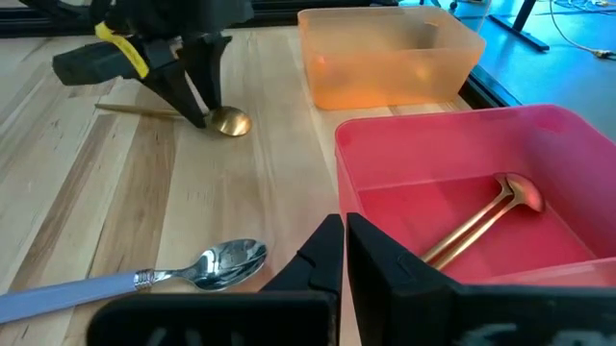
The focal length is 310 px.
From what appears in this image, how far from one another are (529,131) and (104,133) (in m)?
0.387

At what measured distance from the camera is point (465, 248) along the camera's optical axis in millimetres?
223

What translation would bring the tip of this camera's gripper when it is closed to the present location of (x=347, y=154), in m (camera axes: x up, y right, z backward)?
(0.033, 0.015, -0.127)

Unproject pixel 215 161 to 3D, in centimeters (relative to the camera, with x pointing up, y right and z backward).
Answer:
(1.1, -8.9, -28.4)

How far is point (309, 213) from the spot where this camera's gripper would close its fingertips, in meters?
0.139

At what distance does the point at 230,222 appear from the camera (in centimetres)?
23.9

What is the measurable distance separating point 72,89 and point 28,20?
20.7 centimetres

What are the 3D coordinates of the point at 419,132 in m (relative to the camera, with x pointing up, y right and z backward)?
(0.032, 0.081, -0.239)

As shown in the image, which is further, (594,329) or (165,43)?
(165,43)

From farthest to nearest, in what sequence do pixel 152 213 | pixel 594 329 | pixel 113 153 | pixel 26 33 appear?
pixel 26 33, pixel 113 153, pixel 152 213, pixel 594 329

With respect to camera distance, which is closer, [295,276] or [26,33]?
[295,276]

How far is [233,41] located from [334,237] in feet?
1.502

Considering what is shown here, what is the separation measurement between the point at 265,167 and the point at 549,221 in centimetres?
23.4

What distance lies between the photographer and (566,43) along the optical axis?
2554mm

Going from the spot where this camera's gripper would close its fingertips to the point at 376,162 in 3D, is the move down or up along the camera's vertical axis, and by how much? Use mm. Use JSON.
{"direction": "up", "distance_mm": 27}

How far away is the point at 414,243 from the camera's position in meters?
0.229

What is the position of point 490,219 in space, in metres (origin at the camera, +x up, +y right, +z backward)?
(-0.035, 0.134, -0.236)

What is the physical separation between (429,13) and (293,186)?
0.308m

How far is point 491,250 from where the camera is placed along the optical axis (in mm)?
225

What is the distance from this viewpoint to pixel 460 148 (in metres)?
0.255

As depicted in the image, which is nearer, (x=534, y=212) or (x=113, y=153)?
(x=534, y=212)

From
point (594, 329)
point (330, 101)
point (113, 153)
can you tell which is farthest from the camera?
point (330, 101)

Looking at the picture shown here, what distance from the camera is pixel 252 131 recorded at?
31.7 cm

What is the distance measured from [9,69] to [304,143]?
39.8 centimetres

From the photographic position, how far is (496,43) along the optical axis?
2559 mm

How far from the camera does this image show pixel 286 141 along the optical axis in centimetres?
30.6

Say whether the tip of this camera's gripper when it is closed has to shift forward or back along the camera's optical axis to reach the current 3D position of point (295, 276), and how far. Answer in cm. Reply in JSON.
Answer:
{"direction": "back", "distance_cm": 4.6}
